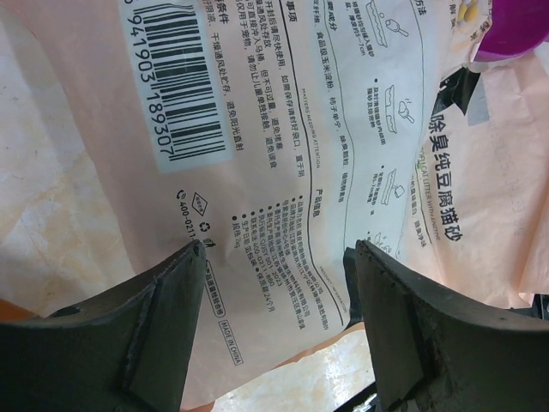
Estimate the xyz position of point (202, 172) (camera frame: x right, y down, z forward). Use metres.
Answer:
(-0.033, -0.014, 0.142)

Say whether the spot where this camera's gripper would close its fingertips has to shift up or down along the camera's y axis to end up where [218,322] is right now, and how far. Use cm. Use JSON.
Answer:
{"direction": "down", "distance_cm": 3.7}

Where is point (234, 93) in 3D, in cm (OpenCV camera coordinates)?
(-1.8, -4.7, 13.9)

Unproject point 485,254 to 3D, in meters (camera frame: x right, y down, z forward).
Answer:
(0.143, 0.033, 0.231)

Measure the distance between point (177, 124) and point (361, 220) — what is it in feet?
0.38

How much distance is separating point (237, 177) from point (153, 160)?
35 mm

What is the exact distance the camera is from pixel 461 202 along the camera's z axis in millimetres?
233

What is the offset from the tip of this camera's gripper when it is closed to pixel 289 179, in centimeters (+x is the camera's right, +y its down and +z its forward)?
(0.4, -3.1, 0.5)

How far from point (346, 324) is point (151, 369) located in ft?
0.41

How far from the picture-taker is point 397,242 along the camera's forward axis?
22.5 cm

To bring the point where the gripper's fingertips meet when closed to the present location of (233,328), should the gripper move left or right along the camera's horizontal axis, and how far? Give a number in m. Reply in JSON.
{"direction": "left", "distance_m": 0.023}

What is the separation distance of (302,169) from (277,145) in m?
0.02

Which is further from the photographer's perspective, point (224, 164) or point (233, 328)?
point (233, 328)

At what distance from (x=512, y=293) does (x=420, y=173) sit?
0.334 feet

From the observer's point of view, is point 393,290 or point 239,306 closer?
point 393,290

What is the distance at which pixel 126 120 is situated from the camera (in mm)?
135

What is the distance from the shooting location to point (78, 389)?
0.06m

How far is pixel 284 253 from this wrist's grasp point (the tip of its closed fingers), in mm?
23

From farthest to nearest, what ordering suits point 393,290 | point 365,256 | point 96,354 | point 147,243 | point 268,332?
point 268,332
point 147,243
point 365,256
point 393,290
point 96,354

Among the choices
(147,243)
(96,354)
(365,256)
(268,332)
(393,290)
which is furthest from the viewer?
(268,332)

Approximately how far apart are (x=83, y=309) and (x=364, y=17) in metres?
0.17

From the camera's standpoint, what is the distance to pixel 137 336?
3.15 inches

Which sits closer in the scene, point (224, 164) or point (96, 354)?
point (96, 354)

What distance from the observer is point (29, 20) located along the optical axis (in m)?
0.14

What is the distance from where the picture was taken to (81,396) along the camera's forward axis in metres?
0.06

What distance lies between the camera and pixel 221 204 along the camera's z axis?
148 mm

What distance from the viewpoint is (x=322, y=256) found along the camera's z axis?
0.19m
